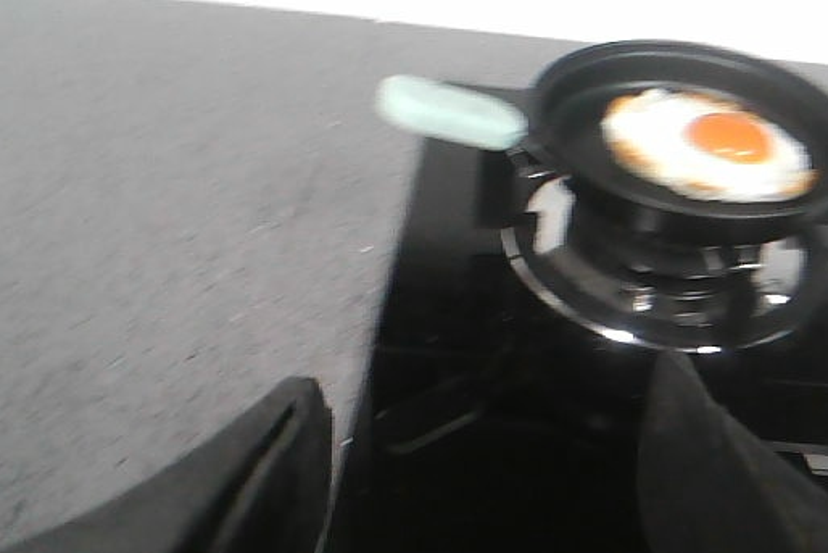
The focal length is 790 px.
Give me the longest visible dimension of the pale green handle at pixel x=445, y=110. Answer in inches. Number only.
2.6
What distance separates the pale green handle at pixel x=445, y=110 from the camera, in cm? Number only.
32.3
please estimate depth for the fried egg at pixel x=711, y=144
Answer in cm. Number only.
39.6
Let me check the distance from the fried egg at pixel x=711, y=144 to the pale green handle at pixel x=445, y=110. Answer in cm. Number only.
14.7
